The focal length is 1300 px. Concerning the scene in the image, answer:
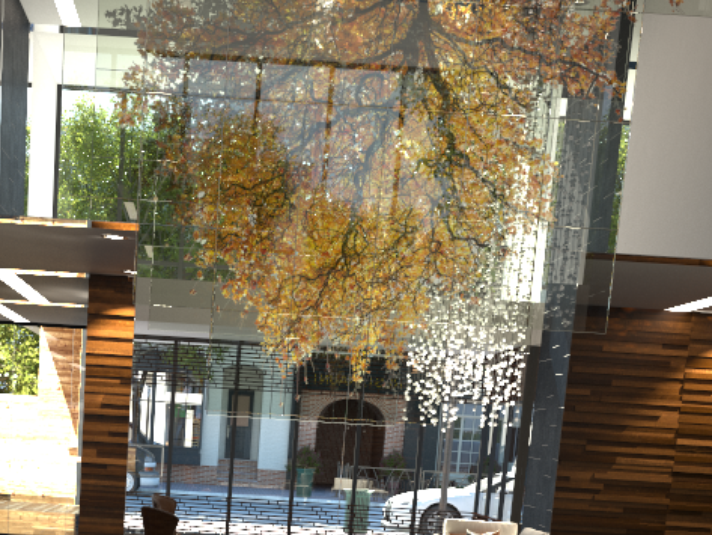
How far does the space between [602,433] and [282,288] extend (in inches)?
195

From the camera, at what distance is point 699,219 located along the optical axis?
899cm

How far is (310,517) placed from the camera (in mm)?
8508

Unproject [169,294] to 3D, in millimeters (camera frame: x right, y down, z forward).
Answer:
(-1057, 135, 7668)

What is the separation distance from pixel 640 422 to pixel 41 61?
6005 mm

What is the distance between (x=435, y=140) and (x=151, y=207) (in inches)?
64.0

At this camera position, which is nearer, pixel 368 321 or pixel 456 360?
pixel 368 321

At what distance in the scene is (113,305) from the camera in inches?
451

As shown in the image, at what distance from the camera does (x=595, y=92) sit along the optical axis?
8.04 metres

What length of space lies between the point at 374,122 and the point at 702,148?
2.34 meters

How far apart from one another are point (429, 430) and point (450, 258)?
1.33m

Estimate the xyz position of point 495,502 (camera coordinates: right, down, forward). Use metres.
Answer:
(0.94, 1.49, 8.65)

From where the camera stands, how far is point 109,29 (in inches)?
307

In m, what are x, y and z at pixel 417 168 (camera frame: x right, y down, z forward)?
(0.33, -0.52, 7.89)

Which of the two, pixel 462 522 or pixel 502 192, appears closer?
pixel 502 192

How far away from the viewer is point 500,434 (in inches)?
343

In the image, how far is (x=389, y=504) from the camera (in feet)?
28.1

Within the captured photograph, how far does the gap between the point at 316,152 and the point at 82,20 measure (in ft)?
4.83

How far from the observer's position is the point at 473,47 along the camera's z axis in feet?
26.2

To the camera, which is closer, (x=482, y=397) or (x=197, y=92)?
(x=197, y=92)

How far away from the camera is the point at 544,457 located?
8.71 metres
